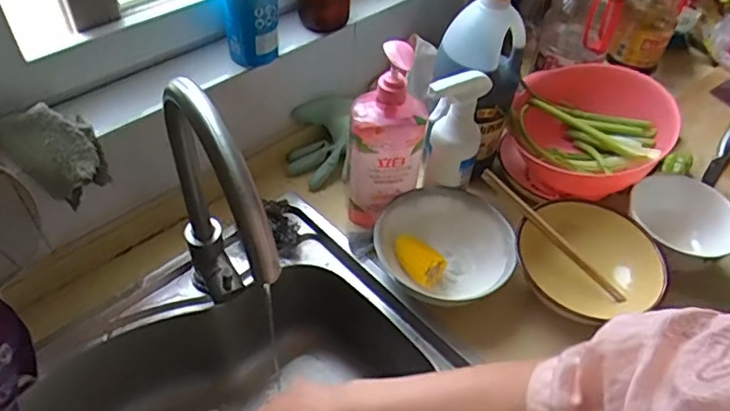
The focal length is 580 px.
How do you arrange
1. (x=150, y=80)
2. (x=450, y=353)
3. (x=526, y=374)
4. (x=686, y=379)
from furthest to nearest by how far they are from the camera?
(x=150, y=80)
(x=450, y=353)
(x=526, y=374)
(x=686, y=379)

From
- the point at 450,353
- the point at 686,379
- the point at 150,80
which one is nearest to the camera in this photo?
the point at 686,379

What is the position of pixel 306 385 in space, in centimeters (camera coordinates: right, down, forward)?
(-5.0, 15.3, 49.0)

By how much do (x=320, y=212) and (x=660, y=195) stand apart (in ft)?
1.522

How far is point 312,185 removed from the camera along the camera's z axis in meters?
0.841

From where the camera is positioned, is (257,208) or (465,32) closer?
(257,208)

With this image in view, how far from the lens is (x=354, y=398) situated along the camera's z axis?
433mm

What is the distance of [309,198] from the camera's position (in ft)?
2.725

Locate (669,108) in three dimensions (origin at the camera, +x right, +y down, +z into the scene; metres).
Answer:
(0.391, -0.124, 0.740)

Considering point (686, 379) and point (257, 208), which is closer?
point (686, 379)

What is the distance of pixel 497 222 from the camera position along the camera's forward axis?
743 mm

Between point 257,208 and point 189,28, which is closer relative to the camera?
point 257,208

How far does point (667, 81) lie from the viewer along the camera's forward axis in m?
1.095

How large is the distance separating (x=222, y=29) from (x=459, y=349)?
0.480 metres

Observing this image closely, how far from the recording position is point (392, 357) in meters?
0.807

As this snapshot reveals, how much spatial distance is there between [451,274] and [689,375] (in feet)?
1.482

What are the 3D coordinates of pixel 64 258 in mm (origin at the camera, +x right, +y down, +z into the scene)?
(-382, 67, 732)

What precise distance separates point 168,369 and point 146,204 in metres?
0.230

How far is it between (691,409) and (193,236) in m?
0.517

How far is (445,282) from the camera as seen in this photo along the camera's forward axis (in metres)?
0.740

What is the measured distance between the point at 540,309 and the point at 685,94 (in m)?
0.715

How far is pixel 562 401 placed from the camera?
0.356 metres

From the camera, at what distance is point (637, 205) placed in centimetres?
79.6
